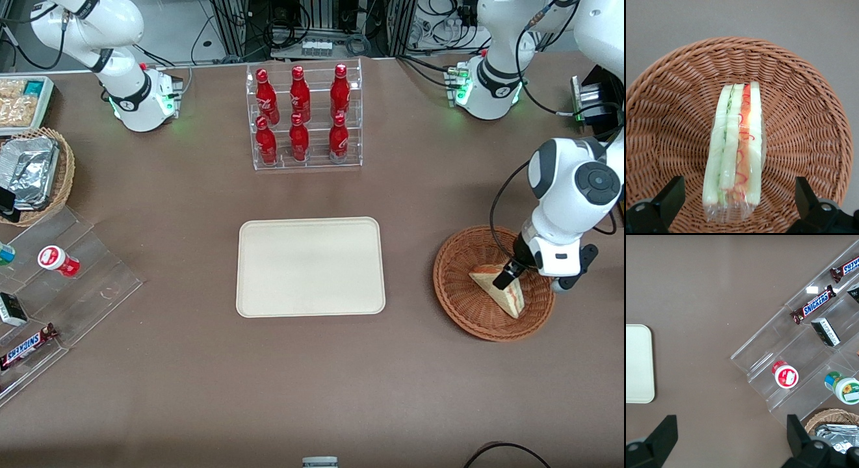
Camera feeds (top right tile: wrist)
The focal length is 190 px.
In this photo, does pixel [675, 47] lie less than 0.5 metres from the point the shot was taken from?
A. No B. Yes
B.

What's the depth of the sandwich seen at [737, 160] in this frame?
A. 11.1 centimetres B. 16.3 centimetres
B.

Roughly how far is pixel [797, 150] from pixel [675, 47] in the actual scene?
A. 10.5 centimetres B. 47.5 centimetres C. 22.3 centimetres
C.

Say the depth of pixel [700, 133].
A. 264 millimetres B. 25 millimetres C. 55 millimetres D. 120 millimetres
A.

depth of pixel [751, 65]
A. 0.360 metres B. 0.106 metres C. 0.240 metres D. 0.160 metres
C.

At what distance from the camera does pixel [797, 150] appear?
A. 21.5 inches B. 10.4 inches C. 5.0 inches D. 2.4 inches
B.

